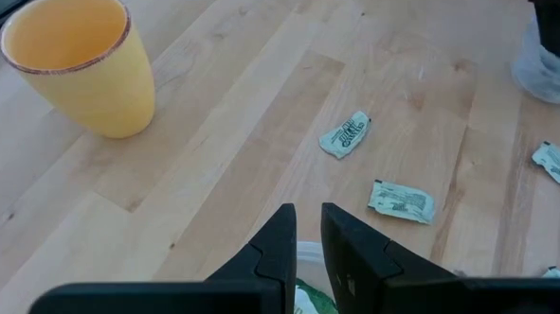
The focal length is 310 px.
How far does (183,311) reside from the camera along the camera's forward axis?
0.116 feet

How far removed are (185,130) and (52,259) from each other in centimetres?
15.0

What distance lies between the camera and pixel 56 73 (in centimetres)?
19.3

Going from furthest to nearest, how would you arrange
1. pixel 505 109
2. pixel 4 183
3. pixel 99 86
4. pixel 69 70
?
pixel 505 109, pixel 4 183, pixel 99 86, pixel 69 70

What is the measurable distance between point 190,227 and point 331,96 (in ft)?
0.62

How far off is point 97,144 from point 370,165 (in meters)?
0.26

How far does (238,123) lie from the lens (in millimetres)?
302

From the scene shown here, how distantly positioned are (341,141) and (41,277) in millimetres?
271

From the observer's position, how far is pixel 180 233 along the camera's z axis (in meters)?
0.25

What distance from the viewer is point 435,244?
0.25m

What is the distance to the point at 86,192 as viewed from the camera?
0.857ft

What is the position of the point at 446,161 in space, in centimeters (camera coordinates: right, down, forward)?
(15.9, 0.4, 29.2)

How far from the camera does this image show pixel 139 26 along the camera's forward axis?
0.36m

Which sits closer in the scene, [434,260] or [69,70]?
[69,70]

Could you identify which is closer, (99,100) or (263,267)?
(263,267)

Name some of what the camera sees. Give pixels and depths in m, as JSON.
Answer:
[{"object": "green packet", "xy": [305, 310], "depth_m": 0.219}]

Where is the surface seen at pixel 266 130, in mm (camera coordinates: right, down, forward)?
(-13, -25, 299)

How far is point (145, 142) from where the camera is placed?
287 millimetres
